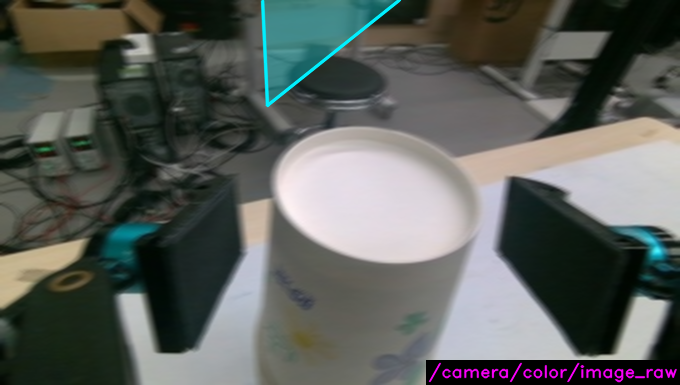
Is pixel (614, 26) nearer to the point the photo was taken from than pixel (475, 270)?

no

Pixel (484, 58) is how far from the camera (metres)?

2.42

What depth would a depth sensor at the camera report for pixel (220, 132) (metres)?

1.55

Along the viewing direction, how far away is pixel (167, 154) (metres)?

1.33

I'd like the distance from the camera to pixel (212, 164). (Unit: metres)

1.39

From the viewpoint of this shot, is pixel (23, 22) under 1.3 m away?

no

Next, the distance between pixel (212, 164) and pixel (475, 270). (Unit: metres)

1.27

